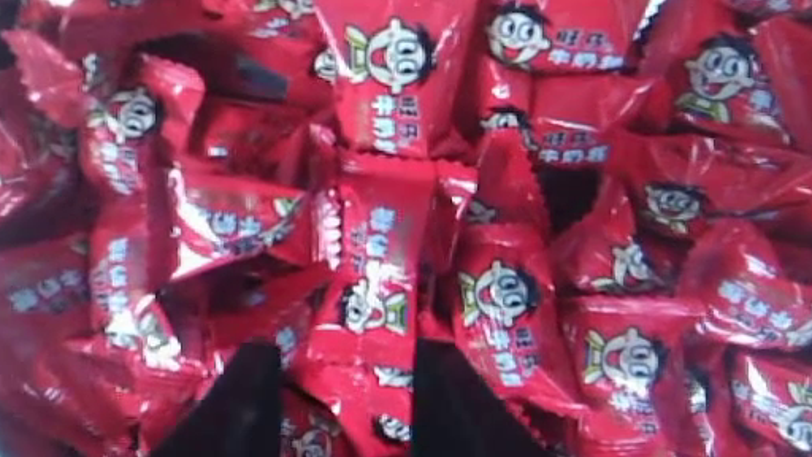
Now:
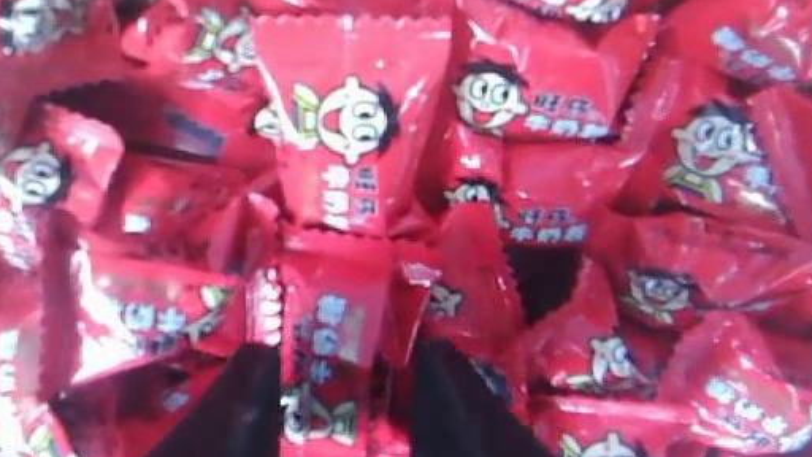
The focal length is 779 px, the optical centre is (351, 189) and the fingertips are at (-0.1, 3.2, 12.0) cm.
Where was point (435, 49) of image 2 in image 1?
out of view
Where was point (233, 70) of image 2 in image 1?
[295, 18]
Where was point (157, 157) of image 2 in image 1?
[233, 99]
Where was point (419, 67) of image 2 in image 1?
[452, 8]
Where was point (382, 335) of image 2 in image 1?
[426, 240]
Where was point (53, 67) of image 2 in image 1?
[148, 19]
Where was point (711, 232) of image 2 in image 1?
[719, 149]
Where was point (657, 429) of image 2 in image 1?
[672, 323]
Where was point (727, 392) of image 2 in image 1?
[737, 292]
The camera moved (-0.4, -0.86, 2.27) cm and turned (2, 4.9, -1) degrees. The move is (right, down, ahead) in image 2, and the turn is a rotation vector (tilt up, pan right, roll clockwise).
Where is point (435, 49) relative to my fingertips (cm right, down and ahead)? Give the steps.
In image 1: out of view, so can't triangulate
Depth ≈ 11.9 cm
Right of the camera = (x - centre x) · depth / focal length = (435 - 351) · 11.9 / 779 = 1.3 cm
Down from the camera = (y - centre y) · depth / focal length = (49 - 189) · 11.9 / 779 = -2.1 cm
From the fingertips = (right, down, depth) - fingertips = (1.3, -2.1, 11.9) - (-0.1, 3.2, 12.0) = (1.4, -5.3, -0.1) cm
Is that point where the fingertips would close? no
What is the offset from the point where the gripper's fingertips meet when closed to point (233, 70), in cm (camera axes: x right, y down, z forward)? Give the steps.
In image 1: (295, 18)
Lens distortion: small
Without the rotation = (295, 18) rotated by (-2, -4.9, 1) degrees = (231, 43)
Disparity in y = 43 - 70 = -27 px
Pixels from centre = 43 - 189 = -146 px
Depth = (focal length · move down - pixels from centre · move ahead) / disparity = (779 · (-0.86) - (-146) · 2.27) / (-27) = (-669.94 - (-331.42)) / (-27) = -338.52 / (-27) = 12.5 cm
Right of the camera = (x - centre x) · depth / focal length = (233 - 351) · 12.5 / 779 = -1.9 cm
Down from the camera = (y - centre y) · depth / focal length = (70 - 189) · 12.5 / 779 = -1.9 cm
From the fingertips = (right, down, depth) - fingertips = (-1.9, -1.9, 12.5) - (-0.1, 3.2, 12.0) = (-1.8, -5.1, 0.5) cm
Is that point where the fingertips would close? no
